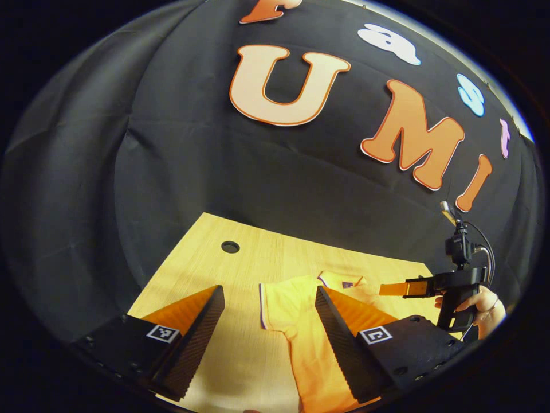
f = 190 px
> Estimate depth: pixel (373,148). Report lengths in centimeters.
45.9
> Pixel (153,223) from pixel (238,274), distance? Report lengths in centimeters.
40.1
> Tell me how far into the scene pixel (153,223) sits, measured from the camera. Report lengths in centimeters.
57.1
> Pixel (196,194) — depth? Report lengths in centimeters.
59.8
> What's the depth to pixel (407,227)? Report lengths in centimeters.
58.8
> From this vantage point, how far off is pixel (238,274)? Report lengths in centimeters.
44.0
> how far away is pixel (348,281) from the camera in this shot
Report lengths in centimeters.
50.7
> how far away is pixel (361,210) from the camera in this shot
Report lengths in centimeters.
58.1
